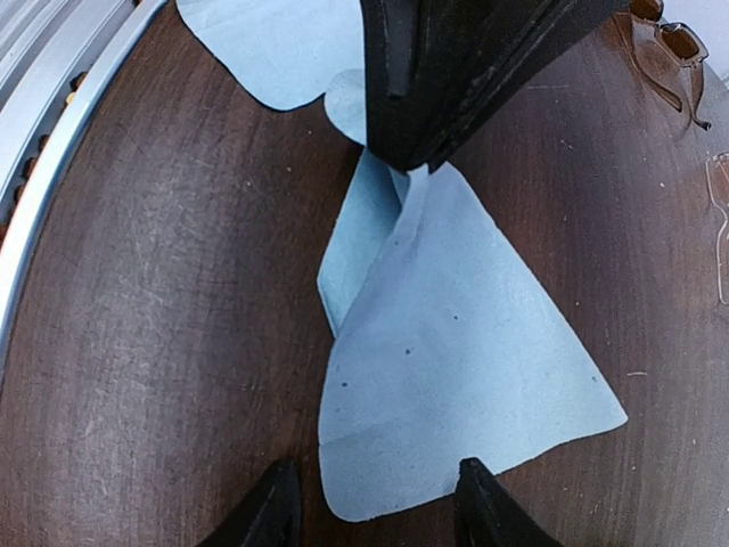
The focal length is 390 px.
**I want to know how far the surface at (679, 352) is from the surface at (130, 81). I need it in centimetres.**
28.5 cm

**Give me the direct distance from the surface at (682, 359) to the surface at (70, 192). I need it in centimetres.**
28.7 cm

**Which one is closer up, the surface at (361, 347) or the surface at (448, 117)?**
the surface at (448, 117)

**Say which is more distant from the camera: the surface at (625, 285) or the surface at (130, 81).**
the surface at (625, 285)

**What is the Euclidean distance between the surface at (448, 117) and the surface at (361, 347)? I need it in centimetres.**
6.8 cm

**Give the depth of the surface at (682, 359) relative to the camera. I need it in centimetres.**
16.4 cm

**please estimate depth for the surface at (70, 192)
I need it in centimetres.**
9.2 cm

